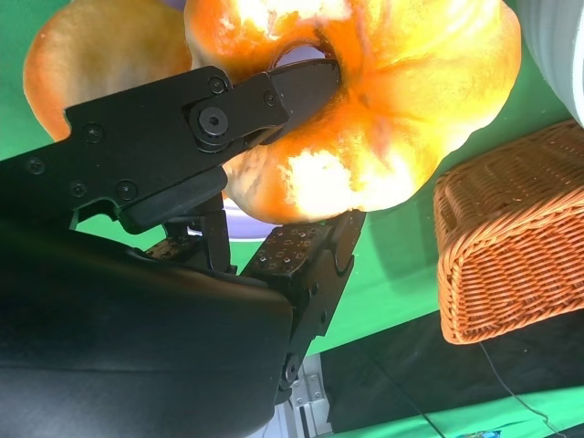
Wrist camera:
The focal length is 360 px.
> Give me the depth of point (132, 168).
7.0 cm
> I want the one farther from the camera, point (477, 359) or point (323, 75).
point (477, 359)
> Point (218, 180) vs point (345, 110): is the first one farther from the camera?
no
